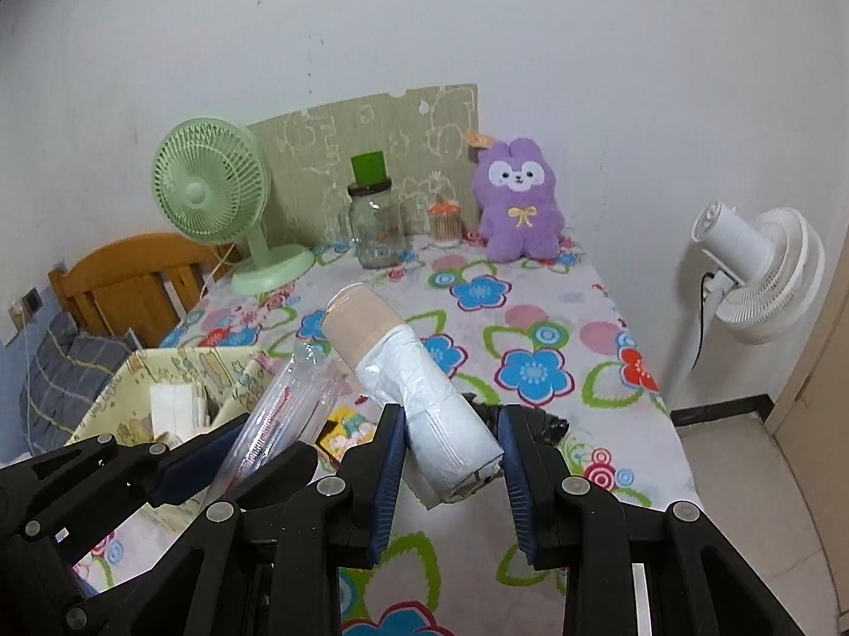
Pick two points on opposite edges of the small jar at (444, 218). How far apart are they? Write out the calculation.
Real size ≈ 8.4 cm
Opposite edges: (441, 198), (450, 245)
Size in pixels = √((450 - 441)² + (245 - 198)²) = 48 px
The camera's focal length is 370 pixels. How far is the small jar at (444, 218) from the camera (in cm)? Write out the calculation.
Distance from the camera = focal length · real size / size in pixels = 370 · 8.4 / 48 = 64.8 cm
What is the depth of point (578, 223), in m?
0.685
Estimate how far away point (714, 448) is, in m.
0.979
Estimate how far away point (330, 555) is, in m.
0.061
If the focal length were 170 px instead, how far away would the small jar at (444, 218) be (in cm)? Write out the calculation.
Distance from the camera = focal length · real size / size in pixels = 170 · 8.4 / 48 = 29.8 cm
